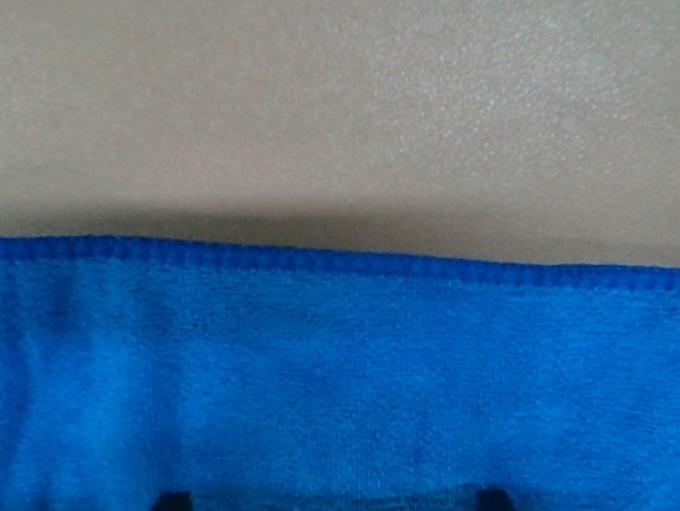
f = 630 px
How far away from the viewer does the towel seen at (372, 359) sit? -> 14.7cm
Depth estimate for point (277, 92), please. -> 14.4cm
how far between the towel seen at (372, 359) and point (33, 426) -> 8.3cm
how far away is point (467, 448) from the camera in this shot -> 14.9cm
What's the camera's distance to point (286, 38)? -> 14.2cm
What's the straight distance from point (277, 92) over to point (86, 371)? -> 7.8cm
Camera-to-point (246, 506) range? -> 15.1cm
